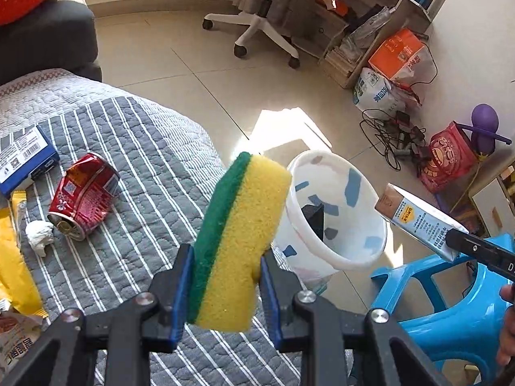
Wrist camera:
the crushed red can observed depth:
224 mm.
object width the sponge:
31 mm.
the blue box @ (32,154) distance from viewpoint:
236 mm.
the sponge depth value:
113 mm.
